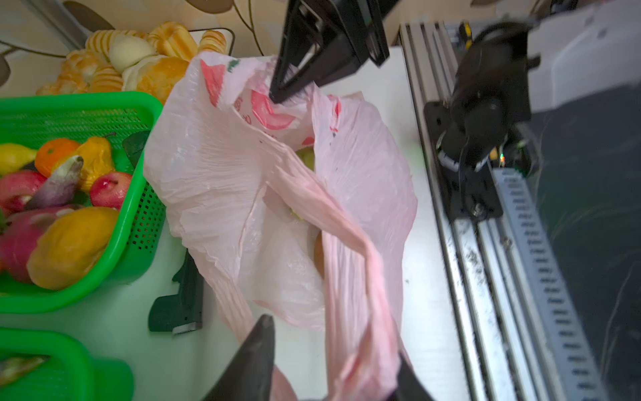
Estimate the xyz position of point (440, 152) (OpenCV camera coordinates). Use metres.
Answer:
(0.176, -0.065, 0.327)

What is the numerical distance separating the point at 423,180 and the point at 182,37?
21.09 inches

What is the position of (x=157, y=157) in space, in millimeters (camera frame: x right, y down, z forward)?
(-142, -35, 195)

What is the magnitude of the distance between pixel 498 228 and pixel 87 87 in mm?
743

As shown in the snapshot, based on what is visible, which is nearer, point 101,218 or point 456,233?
point 101,218

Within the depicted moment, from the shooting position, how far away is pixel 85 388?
18.3cm

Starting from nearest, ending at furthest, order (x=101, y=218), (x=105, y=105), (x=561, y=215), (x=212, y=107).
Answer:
(x=212, y=107), (x=101, y=218), (x=561, y=215), (x=105, y=105)

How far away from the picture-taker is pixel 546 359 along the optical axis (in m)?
0.239

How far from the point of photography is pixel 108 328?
0.289m

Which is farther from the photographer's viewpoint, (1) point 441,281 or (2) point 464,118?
(1) point 441,281

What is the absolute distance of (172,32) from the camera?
1.498 ft

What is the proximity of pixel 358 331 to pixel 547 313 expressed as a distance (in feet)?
1.021

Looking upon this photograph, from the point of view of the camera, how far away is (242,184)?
0.186 meters

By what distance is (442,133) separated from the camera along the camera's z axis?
344 mm

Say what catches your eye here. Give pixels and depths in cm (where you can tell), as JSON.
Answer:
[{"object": "handle", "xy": [350, 250]}, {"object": "fruit basket", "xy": [142, 213]}, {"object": "pink plastic bag", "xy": [214, 166], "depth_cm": 19.0}]

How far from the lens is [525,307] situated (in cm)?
25.9

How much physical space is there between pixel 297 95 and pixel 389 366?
189mm

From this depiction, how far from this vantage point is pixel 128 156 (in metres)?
0.317
